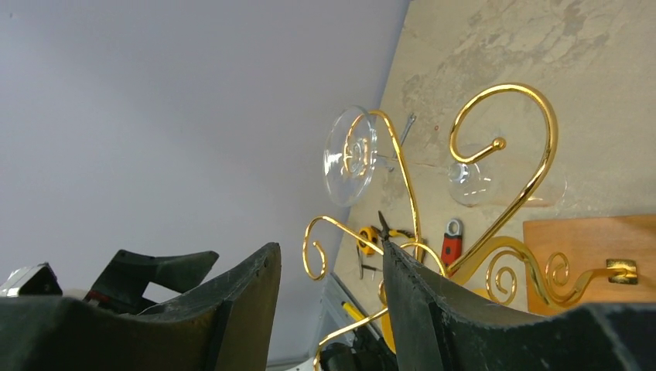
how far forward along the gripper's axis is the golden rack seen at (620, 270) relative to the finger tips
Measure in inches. ~3.9 inches
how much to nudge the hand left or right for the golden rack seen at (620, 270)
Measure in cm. 30.9 centimetres to the right
